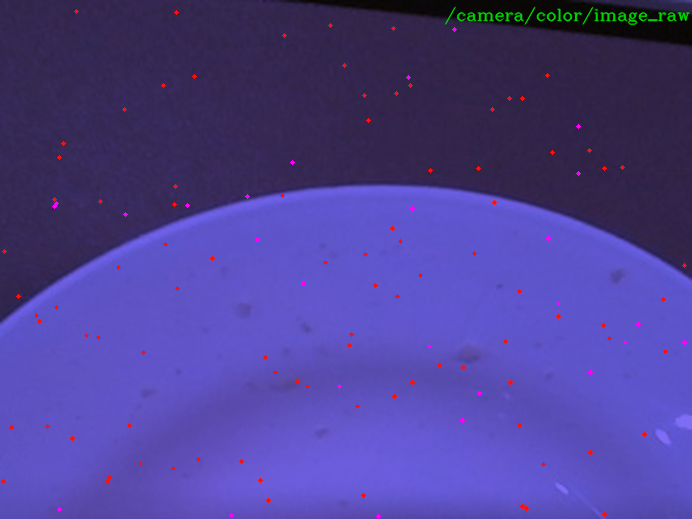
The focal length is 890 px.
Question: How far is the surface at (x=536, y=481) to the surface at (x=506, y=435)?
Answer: distance from the surface at (x=536, y=481) to the surface at (x=506, y=435) is roughly 1.3 centimetres

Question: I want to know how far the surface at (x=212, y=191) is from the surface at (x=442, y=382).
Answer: The segment joining the surface at (x=212, y=191) and the surface at (x=442, y=382) has a length of 6.7 centimetres.

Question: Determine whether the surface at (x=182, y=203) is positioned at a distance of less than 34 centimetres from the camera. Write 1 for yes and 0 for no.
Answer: 1

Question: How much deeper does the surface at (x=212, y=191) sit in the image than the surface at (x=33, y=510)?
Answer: The extra depth of the surface at (x=212, y=191) over the surface at (x=33, y=510) is 2.7 centimetres.

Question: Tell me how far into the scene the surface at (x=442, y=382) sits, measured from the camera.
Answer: The depth of the surface at (x=442, y=382) is 18.7 centimetres.

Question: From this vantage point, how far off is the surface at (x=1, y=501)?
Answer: The picture puts the surface at (x=1, y=501) at a depth of 17.4 centimetres.

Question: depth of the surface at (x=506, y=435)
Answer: In this image, the depth of the surface at (x=506, y=435) is roughly 19.0 centimetres.

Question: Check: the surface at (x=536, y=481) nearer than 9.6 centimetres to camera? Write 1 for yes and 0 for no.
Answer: 0

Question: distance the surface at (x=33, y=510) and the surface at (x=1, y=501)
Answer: The distance of the surface at (x=33, y=510) from the surface at (x=1, y=501) is about 0.7 centimetres.

